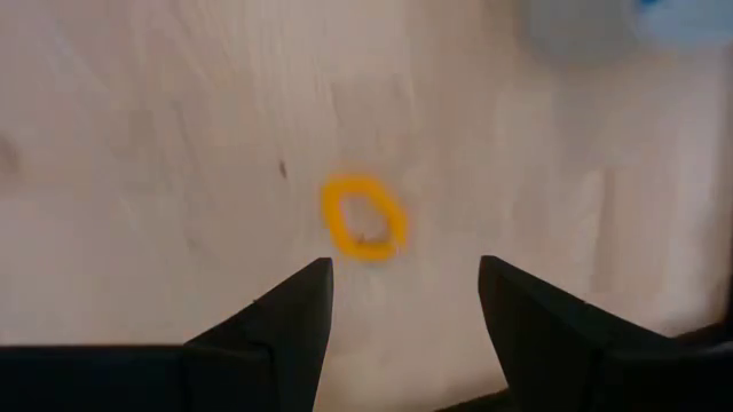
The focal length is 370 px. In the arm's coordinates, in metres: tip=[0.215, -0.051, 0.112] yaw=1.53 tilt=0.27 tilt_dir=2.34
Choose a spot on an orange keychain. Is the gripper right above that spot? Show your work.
Orange keychain: pixel (363, 218)
Spot straight below the gripper: (350, 207)
Offset right in the picture ≈ 0.007 m
Offset up in the picture ≈ -0.006 m
Picture right, in the arm's axes = (cos(yaw), sin(yaw)) = (cos(1.53), sin(1.53)) = (0.041, 0.999)
Picture up, in the arm's axes = (-sin(yaw), cos(yaw)) = (-0.999, 0.041)
Move = offset right × picture right + offset up × picture up = 0.007 × (0.041, 0.999) + (-0.006) × (-0.999, 0.041) = (0.006, 0.007) m
Target = tip + move = (0.215, -0.051) + (0.006, 0.007) = (0.221, -0.044) m
Length of the move = √(0.006² + 0.007²) = 0.009 m
Lined up (within 0.02 m)? 0.009 < 0.02, so yes
